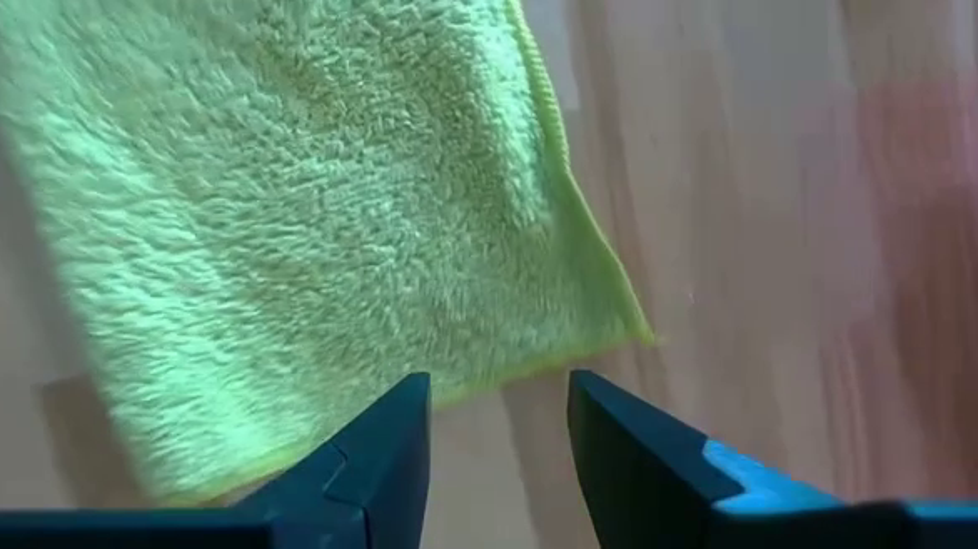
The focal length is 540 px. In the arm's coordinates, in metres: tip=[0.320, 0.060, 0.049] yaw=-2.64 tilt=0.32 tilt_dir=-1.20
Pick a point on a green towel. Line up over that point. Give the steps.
Green towel: pixel (322, 234)
Spot straight below the gripper: (477, 355)
Gap right in the picture ≈ -0.047 m
Gap up in the picture ≈ 0.036 m
Picture right, in the arm's axes = (cos(yaw), sin(yaw)) = (cos(-2.64), sin(-2.64)) = (-0.877, -0.481)
Picture up, in the arm's axes = (-sin(yaw), cos(yaw)) = (0.481, -0.877)
Move = gap right · picture right + gap up · picture up = -0.047 · (-0.877, -0.481) + 0.036 · (0.481, -0.877) = (0.059, -0.009) m
Goal = tip + move = (0.320, 0.060) + (0.059, -0.009) = (0.379, 0.051) m
Distance to move = √(0.059² + (-0.009)²) = 0.060 m
Already lined up (within 0.02 m)? 0.060 ≥ 0.02, so no
